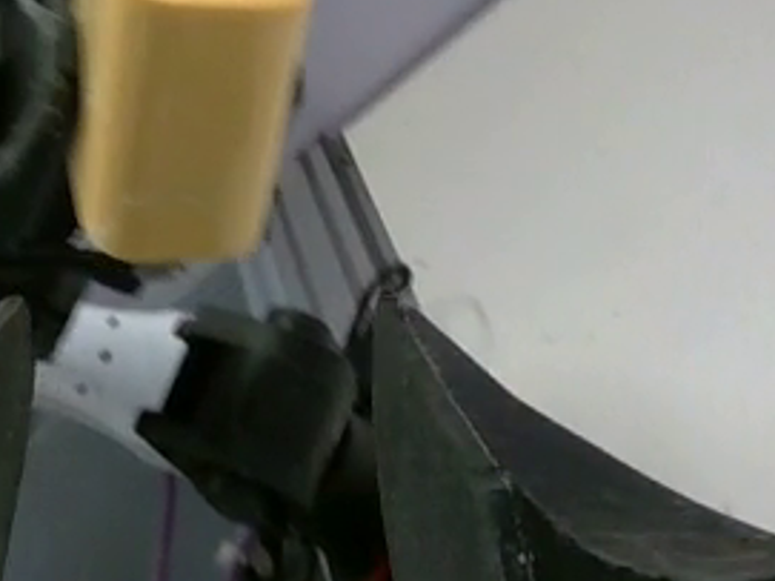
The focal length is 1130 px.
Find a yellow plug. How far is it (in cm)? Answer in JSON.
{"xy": [193, 35], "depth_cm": 14.8}
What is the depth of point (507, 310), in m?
0.588
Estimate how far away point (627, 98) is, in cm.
61.1
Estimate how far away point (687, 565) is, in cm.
6.5
